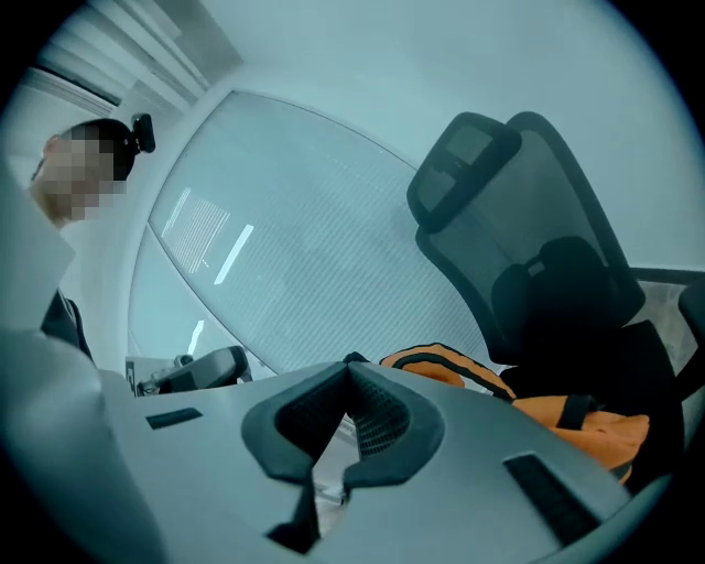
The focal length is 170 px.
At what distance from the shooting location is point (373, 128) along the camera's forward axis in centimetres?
56.4

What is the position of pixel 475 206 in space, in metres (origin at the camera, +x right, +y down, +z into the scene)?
(0.352, -0.208, 0.384)

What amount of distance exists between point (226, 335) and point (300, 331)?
402 millimetres

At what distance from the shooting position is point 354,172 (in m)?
0.62

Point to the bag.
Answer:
(572, 424)

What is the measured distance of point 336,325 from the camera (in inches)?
25.98

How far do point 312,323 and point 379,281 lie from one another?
32.2 cm

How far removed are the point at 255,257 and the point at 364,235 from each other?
0.47 meters

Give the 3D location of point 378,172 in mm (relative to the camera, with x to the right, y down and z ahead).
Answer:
(113, -446, 614)

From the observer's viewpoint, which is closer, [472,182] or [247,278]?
[472,182]

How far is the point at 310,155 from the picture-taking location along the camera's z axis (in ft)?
2.04

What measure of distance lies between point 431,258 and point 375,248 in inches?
8.40

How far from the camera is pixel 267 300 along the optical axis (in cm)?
66.7

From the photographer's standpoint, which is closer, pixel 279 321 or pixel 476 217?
pixel 476 217

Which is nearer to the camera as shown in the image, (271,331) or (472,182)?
(472,182)

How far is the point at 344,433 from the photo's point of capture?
639 millimetres

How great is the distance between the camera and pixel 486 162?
11.64 inches

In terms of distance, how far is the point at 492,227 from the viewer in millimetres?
363
